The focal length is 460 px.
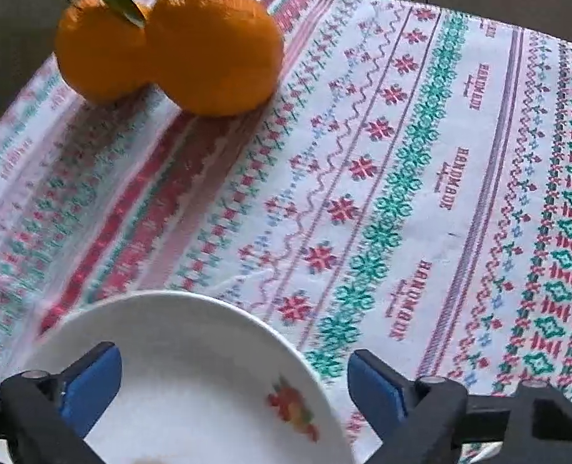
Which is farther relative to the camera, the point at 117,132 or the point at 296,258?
the point at 117,132

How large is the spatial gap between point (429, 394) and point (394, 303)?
0.393ft

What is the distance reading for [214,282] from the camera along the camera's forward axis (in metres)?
0.23

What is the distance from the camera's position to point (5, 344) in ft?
0.80

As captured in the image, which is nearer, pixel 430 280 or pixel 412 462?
pixel 412 462

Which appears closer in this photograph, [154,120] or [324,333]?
[324,333]

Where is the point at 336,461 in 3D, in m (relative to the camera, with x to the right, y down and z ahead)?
(0.020, 0.084, 0.157)

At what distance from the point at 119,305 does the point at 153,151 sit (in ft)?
0.40

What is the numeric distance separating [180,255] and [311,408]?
0.12 m

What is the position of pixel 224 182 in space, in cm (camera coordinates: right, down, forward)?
(-3.5, -2.8, 26.3)

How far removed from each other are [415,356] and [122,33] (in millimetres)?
260

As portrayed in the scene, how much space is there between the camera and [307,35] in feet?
1.01

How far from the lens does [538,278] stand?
195mm

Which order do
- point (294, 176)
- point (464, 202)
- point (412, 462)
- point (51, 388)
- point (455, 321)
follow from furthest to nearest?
point (294, 176), point (464, 202), point (455, 321), point (51, 388), point (412, 462)

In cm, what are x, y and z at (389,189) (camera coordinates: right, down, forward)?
(5.4, -2.2, 23.7)

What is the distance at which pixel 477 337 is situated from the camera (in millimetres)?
191

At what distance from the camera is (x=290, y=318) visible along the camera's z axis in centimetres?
21.6

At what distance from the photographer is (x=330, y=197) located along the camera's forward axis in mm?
242

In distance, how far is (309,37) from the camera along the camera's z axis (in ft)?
1.01

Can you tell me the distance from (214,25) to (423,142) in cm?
12.9

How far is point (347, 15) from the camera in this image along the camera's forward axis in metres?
0.31

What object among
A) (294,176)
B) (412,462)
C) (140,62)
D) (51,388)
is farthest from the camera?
(140,62)
